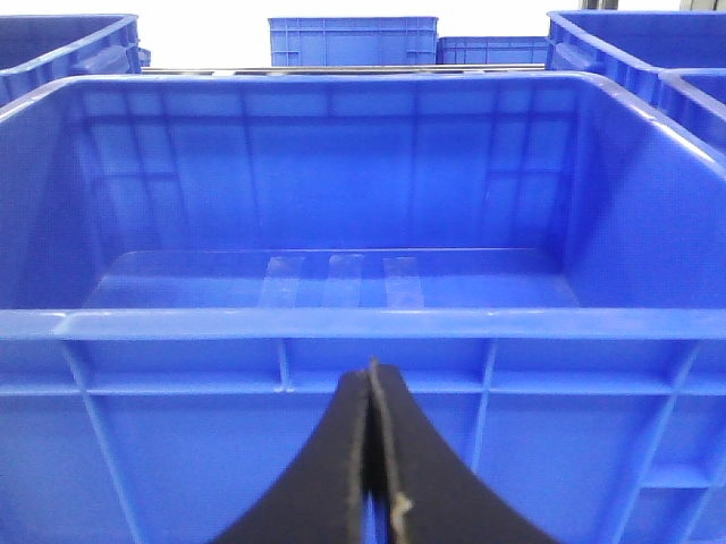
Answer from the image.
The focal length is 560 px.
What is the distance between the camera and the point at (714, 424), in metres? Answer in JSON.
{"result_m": 0.204}

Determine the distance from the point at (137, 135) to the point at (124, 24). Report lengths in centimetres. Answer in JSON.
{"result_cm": 30.0}

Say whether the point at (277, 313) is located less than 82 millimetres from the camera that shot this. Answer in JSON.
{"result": false}

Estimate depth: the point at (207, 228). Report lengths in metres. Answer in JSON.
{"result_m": 0.505}

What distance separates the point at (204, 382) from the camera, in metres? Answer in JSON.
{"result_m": 0.190}

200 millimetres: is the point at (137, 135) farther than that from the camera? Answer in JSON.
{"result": true}

